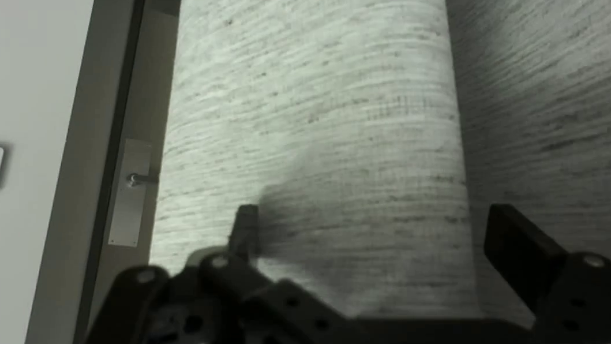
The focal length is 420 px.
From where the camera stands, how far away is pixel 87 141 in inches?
61.42

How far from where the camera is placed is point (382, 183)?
0.478ft

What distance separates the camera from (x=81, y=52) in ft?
4.079

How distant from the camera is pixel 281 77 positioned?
0.557 feet

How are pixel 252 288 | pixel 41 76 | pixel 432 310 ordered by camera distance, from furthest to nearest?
pixel 41 76, pixel 432 310, pixel 252 288

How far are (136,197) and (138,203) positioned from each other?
0.026 metres

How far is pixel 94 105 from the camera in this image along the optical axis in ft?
5.210

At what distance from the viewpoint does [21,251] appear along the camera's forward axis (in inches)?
44.30

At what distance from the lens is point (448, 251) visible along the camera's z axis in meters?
0.141

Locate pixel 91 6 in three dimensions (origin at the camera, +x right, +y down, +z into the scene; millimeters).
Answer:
(-661, -513, 1274)

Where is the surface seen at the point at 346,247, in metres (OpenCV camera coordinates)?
(0.014, 0.026, 0.145)

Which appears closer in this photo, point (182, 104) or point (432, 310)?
point (432, 310)

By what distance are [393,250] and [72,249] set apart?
1.620m

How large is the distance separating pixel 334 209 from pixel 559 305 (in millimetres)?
73

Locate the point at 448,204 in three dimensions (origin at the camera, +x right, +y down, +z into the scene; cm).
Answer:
(4.8, 1.1, 14.6)

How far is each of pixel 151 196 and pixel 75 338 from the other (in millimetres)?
557

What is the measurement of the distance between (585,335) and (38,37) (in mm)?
1445

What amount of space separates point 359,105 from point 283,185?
0.041m

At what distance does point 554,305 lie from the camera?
0.093 metres

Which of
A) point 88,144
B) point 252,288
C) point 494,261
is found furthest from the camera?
point 88,144

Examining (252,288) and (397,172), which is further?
(397,172)

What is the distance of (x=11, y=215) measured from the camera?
3.675ft
